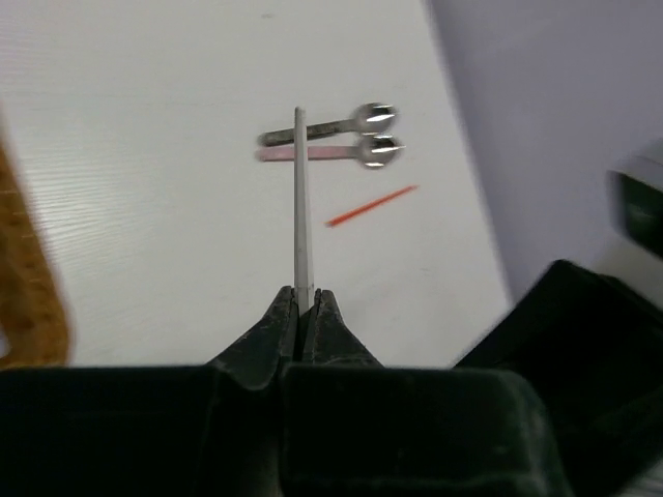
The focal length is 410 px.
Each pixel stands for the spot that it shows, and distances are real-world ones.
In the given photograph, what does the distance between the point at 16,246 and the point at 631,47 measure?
0.770 m

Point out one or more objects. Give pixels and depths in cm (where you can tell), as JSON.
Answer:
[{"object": "red chopstick", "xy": [371, 205], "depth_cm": 50.3}, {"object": "pale chopstick", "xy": [301, 197]}]

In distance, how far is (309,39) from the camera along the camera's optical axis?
47.2cm

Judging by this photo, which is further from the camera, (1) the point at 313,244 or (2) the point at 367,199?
(2) the point at 367,199

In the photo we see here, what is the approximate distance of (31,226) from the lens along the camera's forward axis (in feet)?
0.697

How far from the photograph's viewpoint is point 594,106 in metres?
0.629

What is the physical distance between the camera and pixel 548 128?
679 millimetres

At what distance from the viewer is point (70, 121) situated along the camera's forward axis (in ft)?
0.945

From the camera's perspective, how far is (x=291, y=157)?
1.381 feet

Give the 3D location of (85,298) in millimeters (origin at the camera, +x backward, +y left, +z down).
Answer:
(-278, 164, 32)

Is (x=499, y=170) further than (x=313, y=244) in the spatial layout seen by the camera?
Yes

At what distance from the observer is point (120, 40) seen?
12.62 inches

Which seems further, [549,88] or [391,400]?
[549,88]

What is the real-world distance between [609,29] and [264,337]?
747 mm

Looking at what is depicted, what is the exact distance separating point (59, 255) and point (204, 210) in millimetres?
115

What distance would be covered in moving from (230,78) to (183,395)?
0.404 metres

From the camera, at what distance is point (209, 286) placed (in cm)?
34.2

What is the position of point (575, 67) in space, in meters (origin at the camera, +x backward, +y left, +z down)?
(-0.632, -0.396, -0.290)
